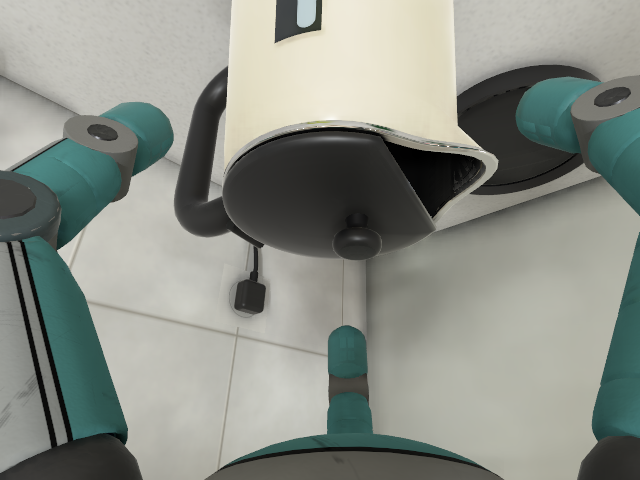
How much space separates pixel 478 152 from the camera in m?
0.16

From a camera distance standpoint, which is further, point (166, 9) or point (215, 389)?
point (215, 389)

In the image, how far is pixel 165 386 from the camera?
1.326 ft

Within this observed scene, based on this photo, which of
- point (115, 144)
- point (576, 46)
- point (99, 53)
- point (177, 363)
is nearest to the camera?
point (115, 144)

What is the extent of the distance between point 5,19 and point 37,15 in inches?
1.23

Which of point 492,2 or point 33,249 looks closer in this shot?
point 33,249

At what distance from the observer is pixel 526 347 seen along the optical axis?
483 millimetres

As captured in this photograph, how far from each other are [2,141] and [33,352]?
41.3 cm

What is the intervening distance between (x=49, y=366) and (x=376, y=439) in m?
0.06

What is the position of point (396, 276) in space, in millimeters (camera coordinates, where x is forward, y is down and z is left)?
(669, 64, -135)

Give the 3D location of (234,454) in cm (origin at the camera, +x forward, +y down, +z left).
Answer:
(43.6, 24.7, 9.8)

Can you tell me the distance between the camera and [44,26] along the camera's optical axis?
1.083ft

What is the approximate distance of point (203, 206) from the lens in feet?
0.81

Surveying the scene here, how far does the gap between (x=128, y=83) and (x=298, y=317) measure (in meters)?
0.37

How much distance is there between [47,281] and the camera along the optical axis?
72 mm

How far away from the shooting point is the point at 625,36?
1.037 feet

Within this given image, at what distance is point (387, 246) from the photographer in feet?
0.73

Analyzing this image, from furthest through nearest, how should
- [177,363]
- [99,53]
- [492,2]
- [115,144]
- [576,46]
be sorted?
[177,363], [99,53], [576,46], [492,2], [115,144]

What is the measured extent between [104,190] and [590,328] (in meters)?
0.52

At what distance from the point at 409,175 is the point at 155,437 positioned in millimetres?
356

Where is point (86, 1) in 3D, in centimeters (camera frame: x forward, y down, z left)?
(30.9, -19.4, 19.0)

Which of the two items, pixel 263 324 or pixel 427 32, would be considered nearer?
pixel 427 32

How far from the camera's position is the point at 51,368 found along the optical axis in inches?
2.41
